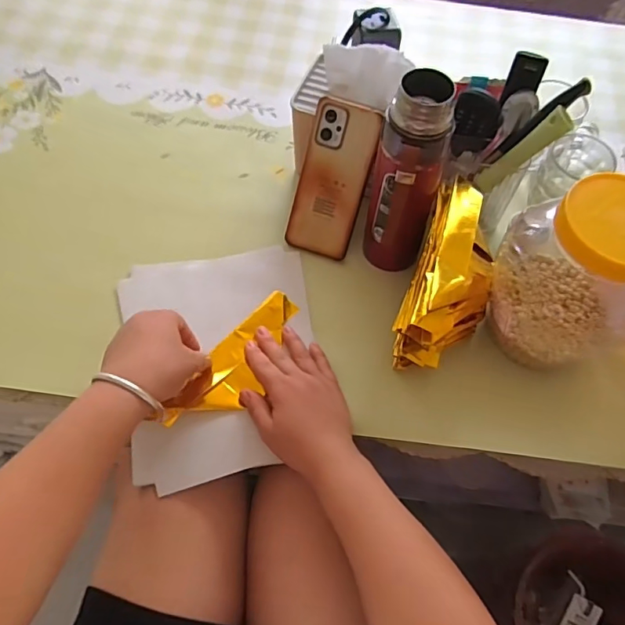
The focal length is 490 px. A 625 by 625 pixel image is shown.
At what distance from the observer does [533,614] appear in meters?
0.686

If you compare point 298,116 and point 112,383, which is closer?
point 112,383

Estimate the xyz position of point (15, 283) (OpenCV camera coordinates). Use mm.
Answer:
(-327, -29, 575)

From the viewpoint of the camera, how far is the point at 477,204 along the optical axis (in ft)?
1.709

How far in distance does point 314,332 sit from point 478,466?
17.27 inches

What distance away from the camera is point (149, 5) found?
837 millimetres

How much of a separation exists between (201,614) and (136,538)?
0.302 ft

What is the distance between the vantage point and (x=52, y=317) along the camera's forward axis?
0.583 m

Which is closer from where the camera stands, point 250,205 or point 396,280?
point 396,280

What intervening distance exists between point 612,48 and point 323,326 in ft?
2.267

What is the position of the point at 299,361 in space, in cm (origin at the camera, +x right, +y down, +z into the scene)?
(-1.3, 5.2, 50.1)

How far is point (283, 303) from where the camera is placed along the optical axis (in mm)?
551

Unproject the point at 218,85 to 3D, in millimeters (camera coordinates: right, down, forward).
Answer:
(-133, -324, 752)

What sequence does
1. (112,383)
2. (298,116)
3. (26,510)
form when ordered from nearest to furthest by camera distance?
1. (26,510)
2. (112,383)
3. (298,116)

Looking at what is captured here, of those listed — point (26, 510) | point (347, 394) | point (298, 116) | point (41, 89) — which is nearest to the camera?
point (26, 510)

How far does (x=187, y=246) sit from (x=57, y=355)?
0.195 m

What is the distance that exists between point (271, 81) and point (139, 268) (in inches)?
14.43

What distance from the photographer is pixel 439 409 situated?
20.43 inches

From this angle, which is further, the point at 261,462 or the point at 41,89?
the point at 41,89

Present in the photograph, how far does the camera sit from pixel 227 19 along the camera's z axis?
2.699ft

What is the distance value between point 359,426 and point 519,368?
0.185m

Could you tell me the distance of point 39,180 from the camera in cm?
64.0

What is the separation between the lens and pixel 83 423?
369mm
